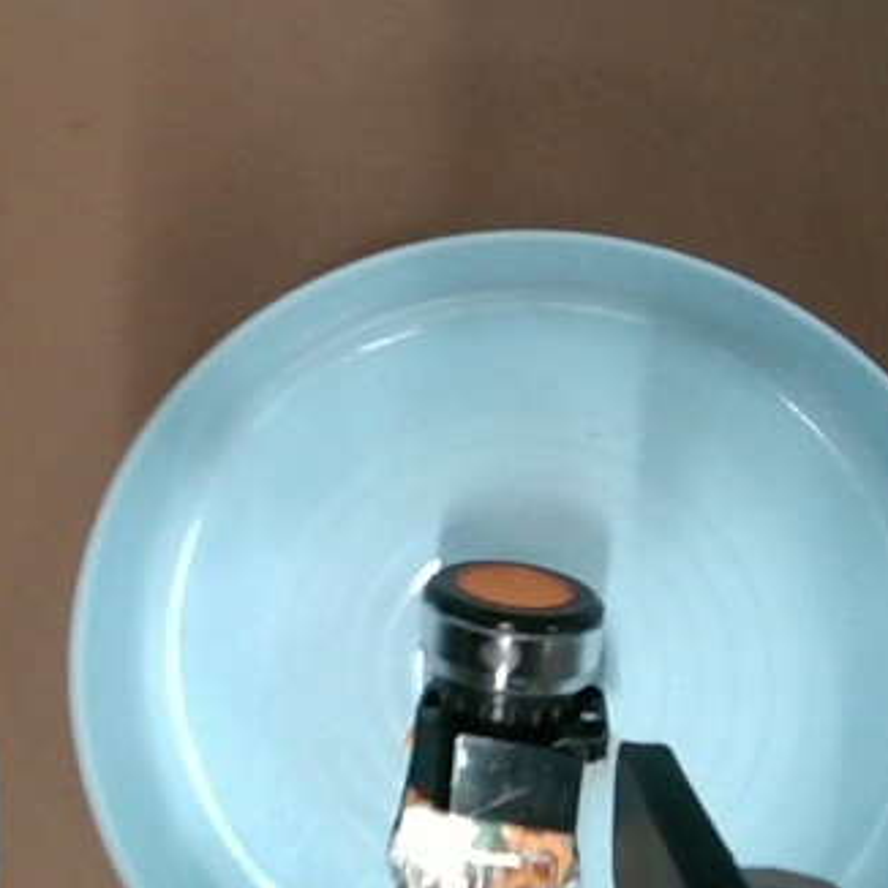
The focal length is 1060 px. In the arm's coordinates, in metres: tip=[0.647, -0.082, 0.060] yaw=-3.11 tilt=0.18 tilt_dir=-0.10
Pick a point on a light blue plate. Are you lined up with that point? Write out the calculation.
Light blue plate: at (799, 527)
Spot straight below the gripper: (372, 678)
Error right in the picture ≈ 0.085 m
Error up in the picture ≈ 0.033 m
Picture right, in the arm's axes = (cos(yaw), sin(yaw)) = (cos(-3.11), sin(-3.11)) = (-1.000, -0.032)
Picture up, in the arm's axes = (-sin(yaw), cos(yaw)) = (0.032, -1.000)
Move = error right × picture right + error up × picture up = 0.085 × (-1.000, -0.032) + 0.033 × (0.032, -1.000) = (-0.084, -0.036) m
Target = tip + move = (0.647, -0.082) + (-0.084, -0.036) = (0.563, -0.118) m
Distance to move = √((-0.084)² + (-0.036)²) = 0.091 m
Lined up (within 0.02 m)? 0.091 ≥ 0.02, so no
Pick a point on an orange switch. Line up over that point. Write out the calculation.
Orange switch: at (505, 747)
Spot straight below the gripper: (372, 678)
Error right in the picture ≈ 0.029 m
Error up in the picture ≈ -0.003 m
Picture right, in the arm's axes = (cos(yaw), sin(yaw)) = (cos(-3.11), sin(-3.11)) = (-1.000, -0.032)
Picture up, in the arm's axes = (-sin(yaw), cos(yaw)) = (0.032, -1.000)
Move = error right × picture right + error up × picture up = 0.029 × (-1.000, -0.032) + (-0.003) × (0.032, -1.000) = (-0.029, 0.002) m
Target = tip + move = (0.647, -0.082) + (-0.029, 0.002) = (0.618, -0.080) m
Distance to move = √((-0.029)² + 0.002²) = 0.029 m
Lined up before the move (within 0.02 m)? 0.029 ≥ 0.02, so no
